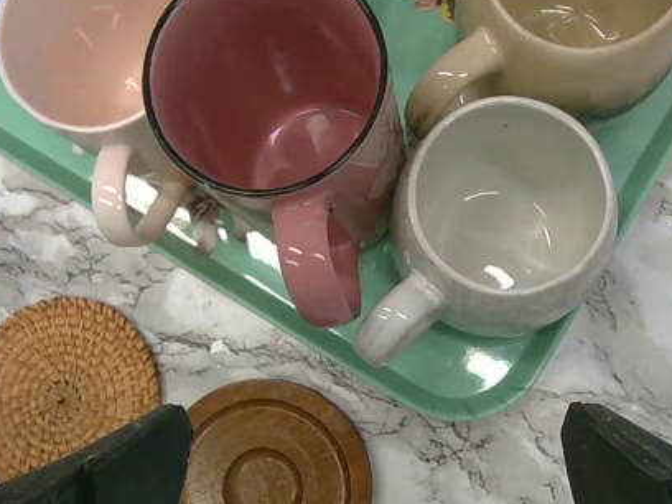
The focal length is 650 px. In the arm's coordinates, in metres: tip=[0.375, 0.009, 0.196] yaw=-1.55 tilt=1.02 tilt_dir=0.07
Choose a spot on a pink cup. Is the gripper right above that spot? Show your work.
Pink cup: at (272, 102)
Spot straight below the gripper: (415, 420)
Gap right in the image: about -0.062 m
Gap up in the image: about 0.147 m
Image right, in the arm's axes = (cos(yaw), sin(yaw)) = (cos(-1.55), sin(-1.55)) = (0.021, -1.000)
Image up, in the arm's axes = (-sin(yaw), cos(yaw)) = (1.000, 0.021)
Move = gap right * image right + gap up * image up = -0.062 * (0.021, -1.000) + 0.147 * (1.000, 0.021) = (0.146, 0.065) m
Goal = tip + move = (0.375, 0.009) + (0.146, 0.065) = (0.521, 0.074) m
Length of the move = sqrt(0.146^2 + 0.065^2) = 0.160 m
Lined up (within 0.02 m)? 0.160 >= 0.02, so no
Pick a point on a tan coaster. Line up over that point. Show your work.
Tan coaster: at (63, 374)
Spot straight below the gripper: (415, 420)
Gap right in the image: about -0.186 m
Gap up in the image: about 0.026 m
Image right, in the arm's axes = (cos(yaw), sin(yaw)) = (cos(-1.55), sin(-1.55)) = (0.021, -1.000)
Image up, in the arm's axes = (-sin(yaw), cos(yaw)) = (1.000, 0.021)
Move = gap right * image right + gap up * image up = -0.186 * (0.021, -1.000) + 0.026 * (1.000, 0.021) = (0.022, 0.187) m
Goal = tip + move = (0.375, 0.009) + (0.022, 0.187) = (0.397, 0.196) m
Length of the move = sqrt(0.022^2 + 0.187^2) = 0.188 m
Lined up to begin with (within 0.02 m)? 0.188 >= 0.02, so no
